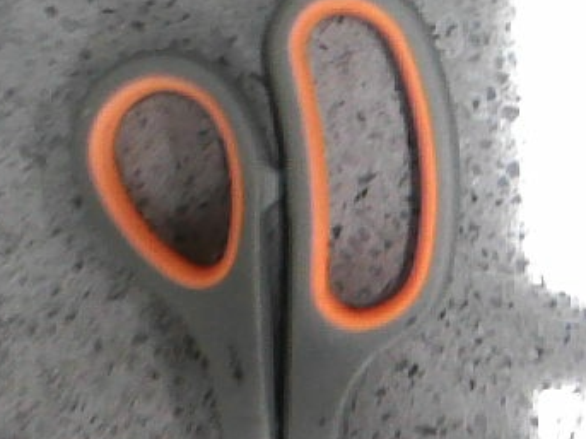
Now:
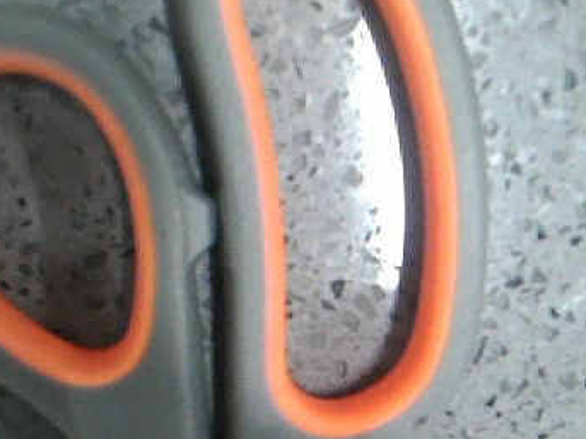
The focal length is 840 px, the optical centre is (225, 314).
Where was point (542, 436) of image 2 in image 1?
[478, 341]
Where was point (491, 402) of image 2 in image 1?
[442, 314]
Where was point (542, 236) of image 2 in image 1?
[474, 200]
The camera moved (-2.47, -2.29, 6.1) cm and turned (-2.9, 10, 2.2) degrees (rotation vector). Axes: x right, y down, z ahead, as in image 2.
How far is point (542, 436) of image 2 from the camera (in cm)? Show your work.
In image 1: (478, 341)
Lens distortion: small
Corrected for the turn = (478, 341) rotated by (2.9, -10, -2.2) degrees = (325, 292)
Shift in x = 325 − 542 = -217 px
Pixels from centre = 325 − 225 = 100 px
Depth = (focal length × move right − pixels from centre × move ahead) / shift = (840 × (-2.47) − 100 × 6.1) / (-217) = (-2074.8 − 610) / (-217) = -2684.8 / (-217) = 12.4 cm
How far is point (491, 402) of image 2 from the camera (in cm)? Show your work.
In image 1: (442, 314)
Lens distortion: small
Corrected for the turn = (442, 314) rotated by (2.9, -10, -2.2) degrees = (290, 267)
Shift in x = 290 − 491 = -201 px
Pixels from centre = 290 − 225 = 65 px
Depth = (focal length × move right − pixels from centre × move ahead) / shift = (840 × (-2.47) − 65 × 6.1) / (-201) = (-2074.8 − 396.5) / (-201) = -2471.3 / (-201) = 12.3 cm
